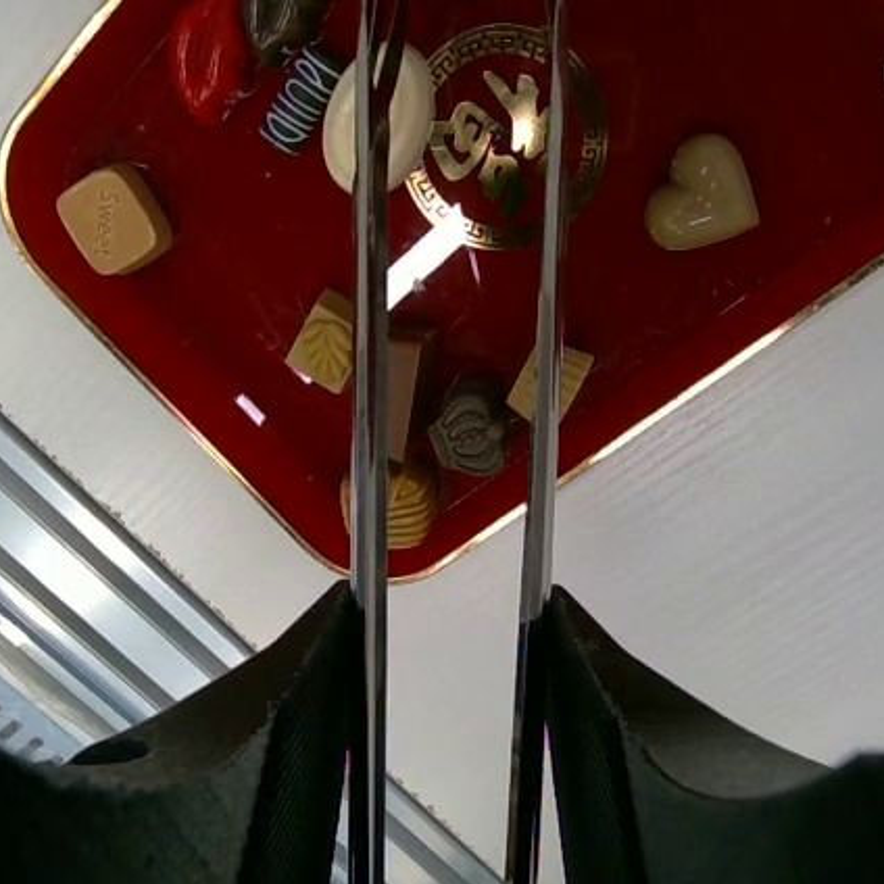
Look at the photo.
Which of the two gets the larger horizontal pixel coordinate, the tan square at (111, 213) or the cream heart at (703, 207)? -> The cream heart
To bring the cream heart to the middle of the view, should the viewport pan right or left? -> Right
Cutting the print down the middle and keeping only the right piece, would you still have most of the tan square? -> No
